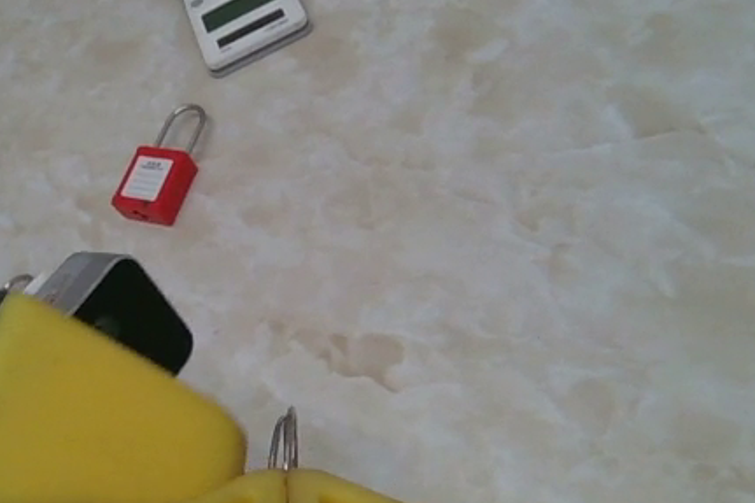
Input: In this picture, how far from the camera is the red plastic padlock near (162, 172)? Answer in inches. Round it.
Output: 17 inches
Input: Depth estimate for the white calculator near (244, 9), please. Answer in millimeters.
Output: 491 millimeters
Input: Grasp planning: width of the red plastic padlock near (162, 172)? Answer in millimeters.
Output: 40 millimeters
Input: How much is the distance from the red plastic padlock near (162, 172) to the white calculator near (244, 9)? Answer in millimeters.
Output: 144 millimeters
